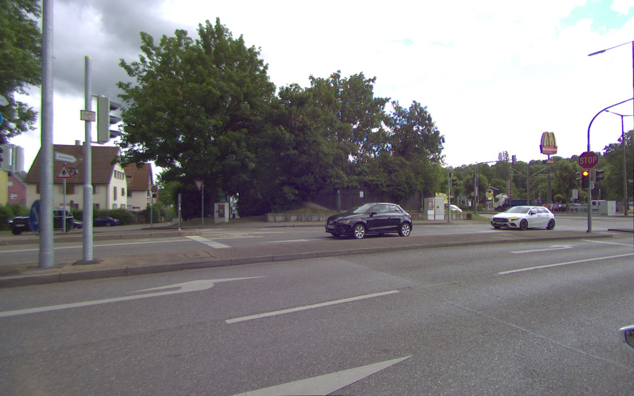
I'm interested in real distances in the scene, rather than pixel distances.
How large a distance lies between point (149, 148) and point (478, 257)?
2056 centimetres

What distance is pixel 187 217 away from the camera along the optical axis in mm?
28391

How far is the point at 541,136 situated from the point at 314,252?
70994 mm

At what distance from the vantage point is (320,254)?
326 inches

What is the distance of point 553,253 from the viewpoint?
9.30 m

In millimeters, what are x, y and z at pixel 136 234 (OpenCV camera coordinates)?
(-6813, 1211, 12117)

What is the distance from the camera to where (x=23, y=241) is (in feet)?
33.3

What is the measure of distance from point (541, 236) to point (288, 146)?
15.8 meters

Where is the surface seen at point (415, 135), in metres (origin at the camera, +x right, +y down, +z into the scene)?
(8.45, -5.53, 28.69)

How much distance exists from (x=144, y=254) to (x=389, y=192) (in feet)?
69.8

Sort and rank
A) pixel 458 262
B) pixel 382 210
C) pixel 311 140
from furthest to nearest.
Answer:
pixel 311 140 → pixel 382 210 → pixel 458 262

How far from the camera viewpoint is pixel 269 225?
17.8 m

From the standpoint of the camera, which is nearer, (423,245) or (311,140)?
(423,245)

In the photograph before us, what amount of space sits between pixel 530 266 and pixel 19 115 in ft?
102

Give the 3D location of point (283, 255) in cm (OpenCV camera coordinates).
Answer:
(-88, 128, 788)

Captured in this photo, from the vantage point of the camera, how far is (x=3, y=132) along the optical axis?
22.1 meters

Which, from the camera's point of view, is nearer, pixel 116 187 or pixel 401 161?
pixel 401 161

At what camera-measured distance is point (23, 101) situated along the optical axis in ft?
70.4

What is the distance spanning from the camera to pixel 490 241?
37.9ft

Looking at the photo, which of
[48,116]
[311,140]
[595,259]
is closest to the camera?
[48,116]

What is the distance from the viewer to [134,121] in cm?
2216

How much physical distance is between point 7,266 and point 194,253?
3188 mm

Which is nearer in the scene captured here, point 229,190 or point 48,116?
point 48,116
